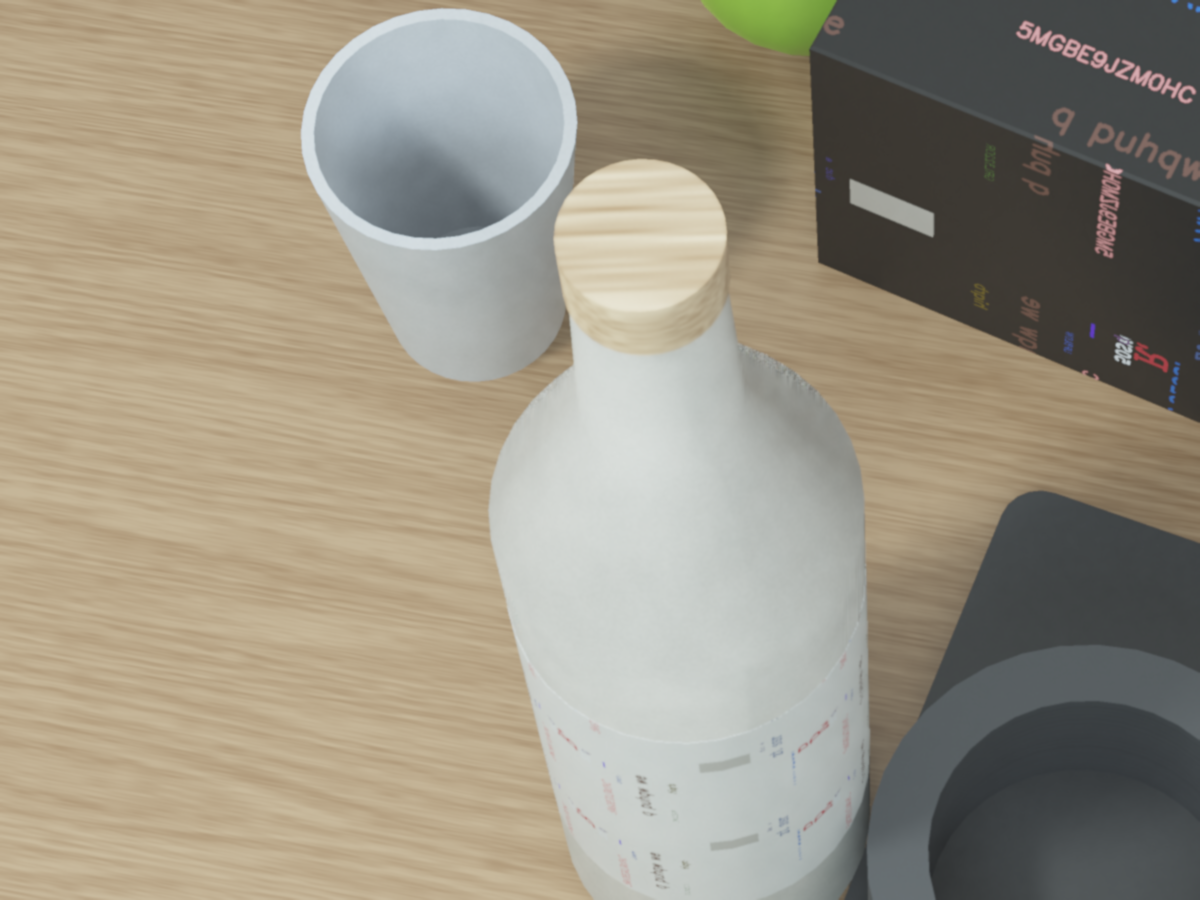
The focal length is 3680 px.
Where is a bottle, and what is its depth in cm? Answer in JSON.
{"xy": [685, 572], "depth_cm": 70.8}
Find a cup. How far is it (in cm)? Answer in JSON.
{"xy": [446, 168], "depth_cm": 95.9}
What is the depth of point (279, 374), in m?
0.973
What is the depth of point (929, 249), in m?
0.936
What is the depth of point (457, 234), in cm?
98.2
